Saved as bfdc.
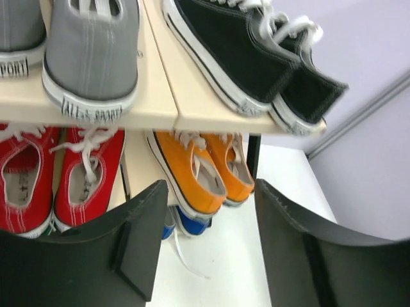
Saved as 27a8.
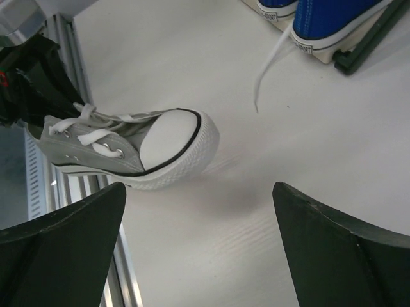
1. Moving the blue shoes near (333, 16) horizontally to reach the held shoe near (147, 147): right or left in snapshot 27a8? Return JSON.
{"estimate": "left"}
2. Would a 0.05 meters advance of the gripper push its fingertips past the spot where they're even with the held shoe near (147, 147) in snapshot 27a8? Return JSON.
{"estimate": false}
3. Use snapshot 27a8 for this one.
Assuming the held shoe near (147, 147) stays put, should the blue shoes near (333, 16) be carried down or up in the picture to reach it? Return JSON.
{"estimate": "down"}
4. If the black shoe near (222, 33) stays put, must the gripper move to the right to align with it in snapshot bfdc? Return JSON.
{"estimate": true}
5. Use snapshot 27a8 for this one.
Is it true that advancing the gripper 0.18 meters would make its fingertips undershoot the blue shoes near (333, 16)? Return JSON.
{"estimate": true}
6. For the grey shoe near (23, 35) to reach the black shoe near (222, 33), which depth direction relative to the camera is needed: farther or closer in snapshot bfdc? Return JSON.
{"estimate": "farther"}
